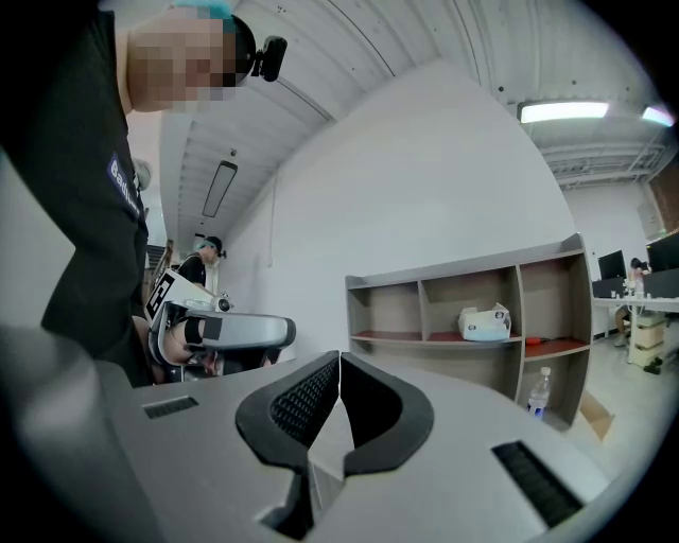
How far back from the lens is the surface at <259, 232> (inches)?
68.1 in
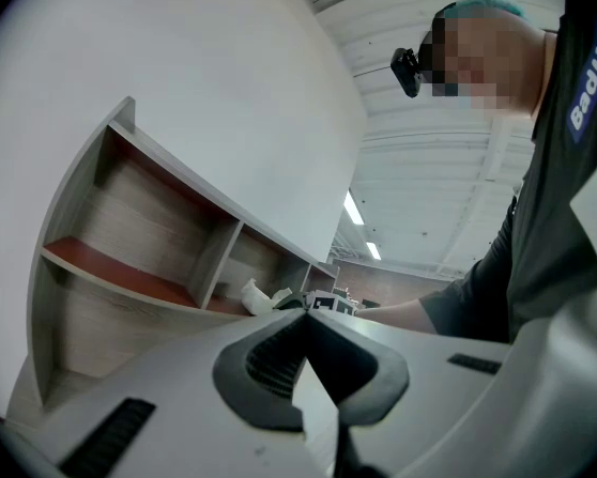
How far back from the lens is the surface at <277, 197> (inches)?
23.1 in
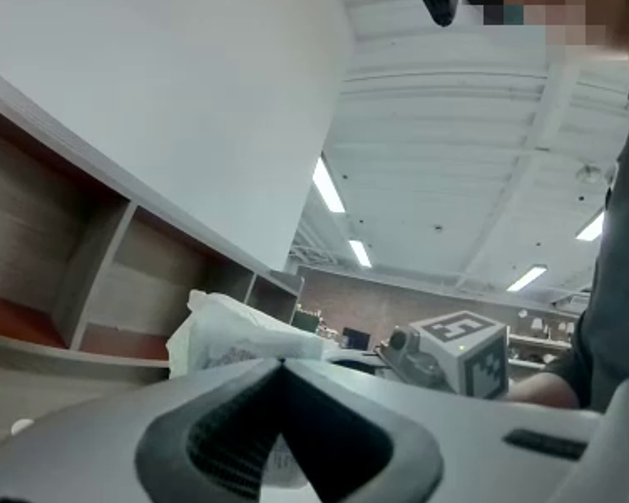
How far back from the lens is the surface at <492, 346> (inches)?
6.8 in
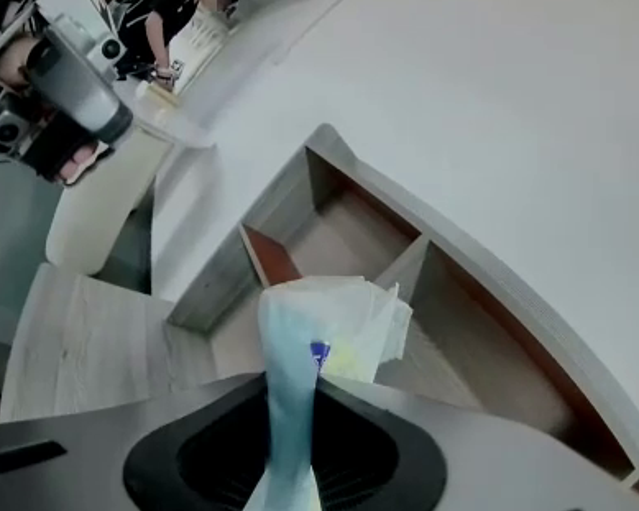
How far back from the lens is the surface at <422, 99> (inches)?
19.5 in
